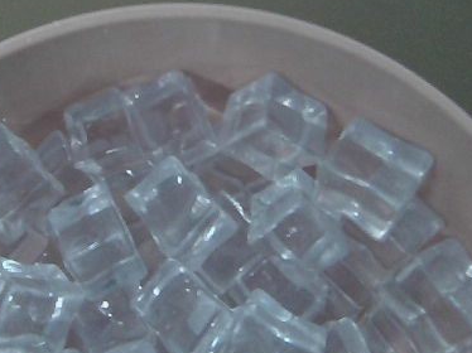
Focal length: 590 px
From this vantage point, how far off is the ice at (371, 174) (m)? 0.17
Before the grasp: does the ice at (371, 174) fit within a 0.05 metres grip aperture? Yes.
